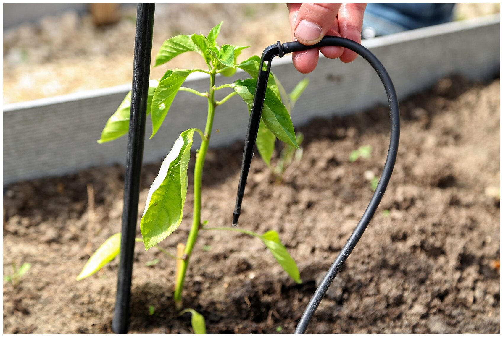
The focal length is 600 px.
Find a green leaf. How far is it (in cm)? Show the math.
Location: (168, 194)
Opposite edges: (149, 248), (188, 129)
Size in the image = √((188 − 149)² + (248 − 129)²) = 125 px
True size ≈ 6.3 cm
Distance from the camera = focal length × true size ÷ size in the image = 600 × 6.3 ÷ 125 = 30.2 cm
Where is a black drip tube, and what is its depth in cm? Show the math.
Location: (383, 176)
Opposite edges: (305, 331), (323, 38)
Size in the image = √((323 − 305)² + (331 − 38)²) = 294 px
True size ≈ 15.2 cm
Distance from the camera = focal length × true size ÷ size in the image = 600 × 15.2 ÷ 294 = 31.0 cm
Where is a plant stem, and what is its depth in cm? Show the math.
Location: (197, 190)
Opposite edges: (177, 306), (216, 70)
Size in the image = √((216 − 177)² + (306 − 70)²) = 239 px
True size ≈ 14.4 cm
Distance from the camera = focal length × true size ÷ size in the image = 600 × 14.4 ÷ 239 = 36.2 cm
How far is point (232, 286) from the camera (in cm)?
43.4
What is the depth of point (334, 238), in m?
0.477
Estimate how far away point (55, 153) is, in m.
0.525
